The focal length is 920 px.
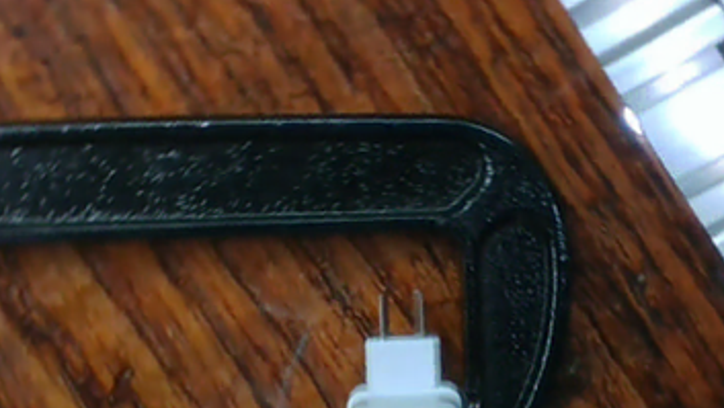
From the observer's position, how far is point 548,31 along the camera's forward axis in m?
0.355

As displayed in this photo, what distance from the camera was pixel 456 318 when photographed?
0.354 m

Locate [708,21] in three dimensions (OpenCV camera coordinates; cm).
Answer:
(13.4, -7.0, 35.2)

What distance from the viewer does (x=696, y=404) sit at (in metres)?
0.348

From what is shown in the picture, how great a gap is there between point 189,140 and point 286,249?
0.054 metres

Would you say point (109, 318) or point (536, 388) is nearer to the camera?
point (536, 388)

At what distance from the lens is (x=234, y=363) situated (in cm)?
36.0

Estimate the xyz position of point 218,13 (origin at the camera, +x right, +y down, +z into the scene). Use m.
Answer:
(-0.055, -0.073, 0.363)

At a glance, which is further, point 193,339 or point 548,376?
point 193,339

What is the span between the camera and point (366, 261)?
14.06 inches

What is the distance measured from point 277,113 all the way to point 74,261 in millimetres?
96

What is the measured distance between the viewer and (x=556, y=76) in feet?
1.161

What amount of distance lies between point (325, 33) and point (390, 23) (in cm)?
2.6

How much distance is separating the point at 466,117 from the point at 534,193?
0.133 ft

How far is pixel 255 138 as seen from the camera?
35.0 cm

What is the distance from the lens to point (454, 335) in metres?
0.353

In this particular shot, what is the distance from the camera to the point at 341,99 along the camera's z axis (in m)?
0.359

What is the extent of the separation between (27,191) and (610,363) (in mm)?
229

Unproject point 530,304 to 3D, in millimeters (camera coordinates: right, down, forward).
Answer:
(62, 37, 338)

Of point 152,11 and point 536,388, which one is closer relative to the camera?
point 536,388

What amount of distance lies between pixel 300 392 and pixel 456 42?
148mm
